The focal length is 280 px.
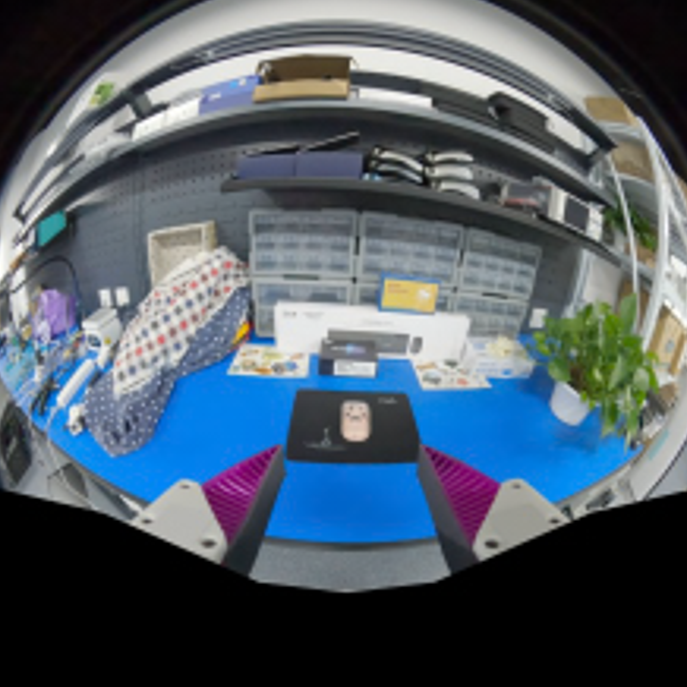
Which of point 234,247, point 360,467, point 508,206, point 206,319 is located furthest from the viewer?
point 234,247

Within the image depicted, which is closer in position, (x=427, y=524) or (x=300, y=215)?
(x=427, y=524)

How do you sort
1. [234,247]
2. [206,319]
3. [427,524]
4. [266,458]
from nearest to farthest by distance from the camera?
[266,458], [427,524], [206,319], [234,247]

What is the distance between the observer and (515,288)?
735 millimetres

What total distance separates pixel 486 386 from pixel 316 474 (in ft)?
1.694

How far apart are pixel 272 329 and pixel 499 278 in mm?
707

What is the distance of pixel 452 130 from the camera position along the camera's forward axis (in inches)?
22.06

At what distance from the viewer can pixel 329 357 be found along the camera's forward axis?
680 millimetres

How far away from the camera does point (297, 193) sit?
768mm

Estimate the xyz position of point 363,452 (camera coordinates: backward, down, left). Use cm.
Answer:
(-49.0, 20.4, -3.8)

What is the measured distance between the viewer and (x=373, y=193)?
0.760 metres

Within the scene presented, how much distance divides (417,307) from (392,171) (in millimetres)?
356

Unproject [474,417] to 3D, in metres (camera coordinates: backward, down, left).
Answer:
(-0.578, 0.174, -0.305)

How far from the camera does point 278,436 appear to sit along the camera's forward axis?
0.513m

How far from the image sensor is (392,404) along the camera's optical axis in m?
0.610

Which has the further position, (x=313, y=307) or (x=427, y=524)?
(x=313, y=307)

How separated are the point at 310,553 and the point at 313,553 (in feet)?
0.045

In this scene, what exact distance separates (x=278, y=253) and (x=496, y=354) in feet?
2.188

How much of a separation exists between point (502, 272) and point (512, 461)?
0.543m

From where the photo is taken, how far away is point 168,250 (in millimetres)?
827

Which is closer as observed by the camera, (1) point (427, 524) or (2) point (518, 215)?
(1) point (427, 524)

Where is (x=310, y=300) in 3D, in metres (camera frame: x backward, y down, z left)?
(-0.771, -0.120, 0.094)

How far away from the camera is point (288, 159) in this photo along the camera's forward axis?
52.0 centimetres
